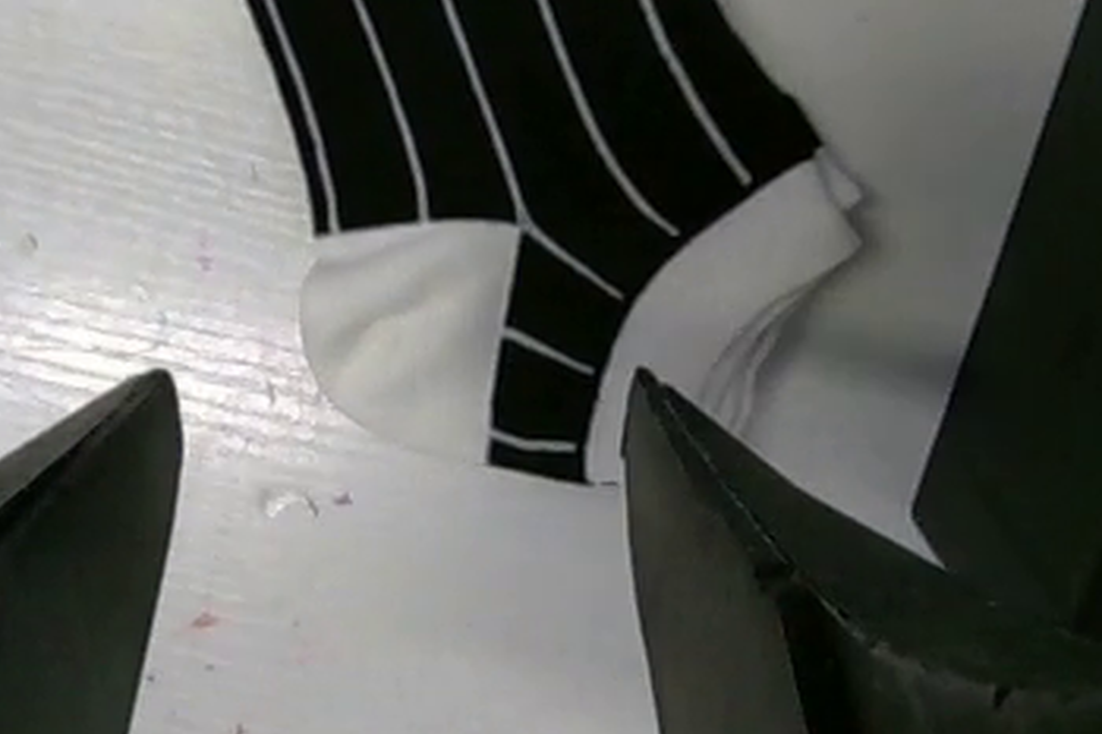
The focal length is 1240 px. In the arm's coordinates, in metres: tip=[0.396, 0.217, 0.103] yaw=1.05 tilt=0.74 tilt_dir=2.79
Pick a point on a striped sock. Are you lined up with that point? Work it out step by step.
Striped sock: pixel (565, 184)
Going straight down, the gripper lands at: (484, 292)
Gap right in the image: about 0.015 m
Gap up in the image: about 0.020 m
Image right, in the arm's axes = (cos(yaw), sin(yaw)) = (cos(1.05), sin(1.05)) = (0.498, 0.867)
Image up, in the arm's axes = (-sin(yaw), cos(yaw)) = (-0.867, 0.498)
Move = gap right * image right + gap up * image up = 0.015 * (0.498, 0.867) + 0.020 * (-0.867, 0.498) = (-0.010, 0.023) m
Target = tip + move = (0.396, 0.217) + (-0.010, 0.023) = (0.386, 0.240) m
Distance to move = sqrt((-0.010)^2 + 0.023^2) = 0.025 m
Lined up (within 0.02 m)? 0.025 >= 0.02, so no
